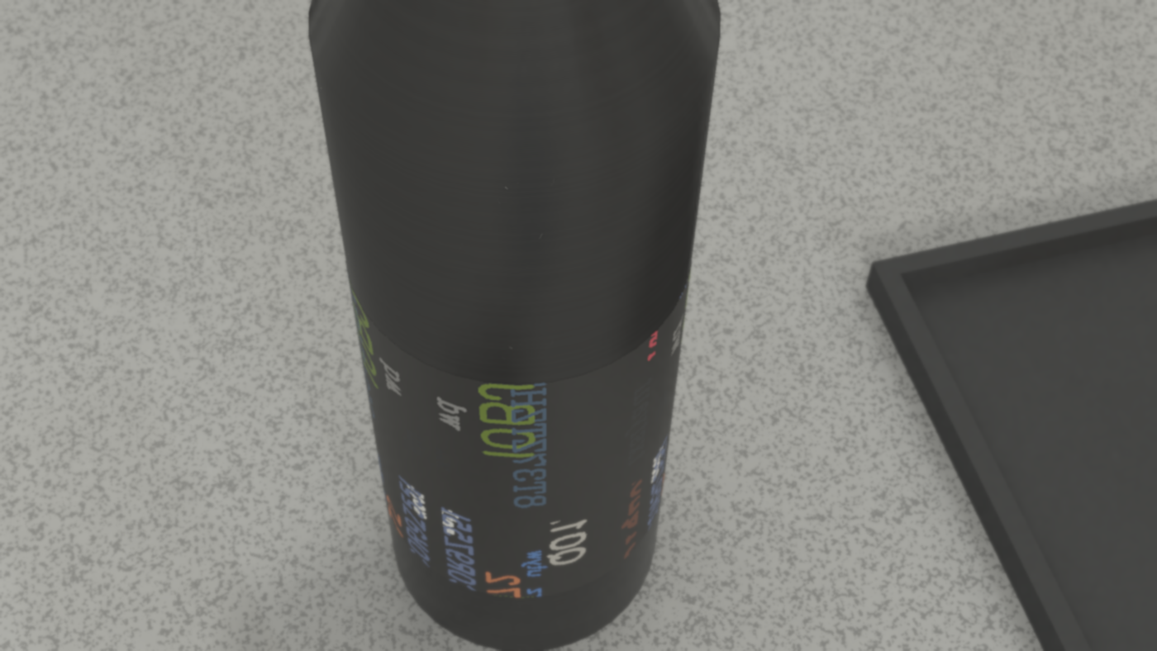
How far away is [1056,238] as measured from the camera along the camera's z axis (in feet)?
1.903

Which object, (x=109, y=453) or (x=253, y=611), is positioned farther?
(x=109, y=453)

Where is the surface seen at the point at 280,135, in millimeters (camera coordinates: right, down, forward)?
(-119, -76, 622)

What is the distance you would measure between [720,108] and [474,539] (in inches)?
10.32

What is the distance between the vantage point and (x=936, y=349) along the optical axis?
0.550 m

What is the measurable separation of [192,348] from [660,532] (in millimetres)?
182

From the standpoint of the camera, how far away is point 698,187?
1.182 ft

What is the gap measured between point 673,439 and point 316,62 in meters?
0.256

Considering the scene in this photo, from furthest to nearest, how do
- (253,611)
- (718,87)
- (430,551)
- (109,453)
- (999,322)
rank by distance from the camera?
1. (718,87)
2. (999,322)
3. (109,453)
4. (253,611)
5. (430,551)

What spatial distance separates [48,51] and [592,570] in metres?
0.346

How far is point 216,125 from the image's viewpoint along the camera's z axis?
0.625m

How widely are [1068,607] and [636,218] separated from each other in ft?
0.790

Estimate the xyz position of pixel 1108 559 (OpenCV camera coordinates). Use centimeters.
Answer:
(17.6, 7.8, 51.6)

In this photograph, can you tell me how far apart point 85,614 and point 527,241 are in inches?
10.00

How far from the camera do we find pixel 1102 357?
56.4 centimetres

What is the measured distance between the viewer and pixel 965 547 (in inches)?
20.52

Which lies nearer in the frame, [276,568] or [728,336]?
[276,568]

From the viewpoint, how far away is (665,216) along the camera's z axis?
1.127 feet

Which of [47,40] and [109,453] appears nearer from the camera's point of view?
[109,453]

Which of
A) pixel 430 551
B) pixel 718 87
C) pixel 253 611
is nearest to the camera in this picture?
pixel 430 551

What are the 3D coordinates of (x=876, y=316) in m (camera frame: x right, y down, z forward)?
(0.110, -0.003, 0.576)

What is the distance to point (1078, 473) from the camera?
535 mm

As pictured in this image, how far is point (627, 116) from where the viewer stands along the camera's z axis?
309mm
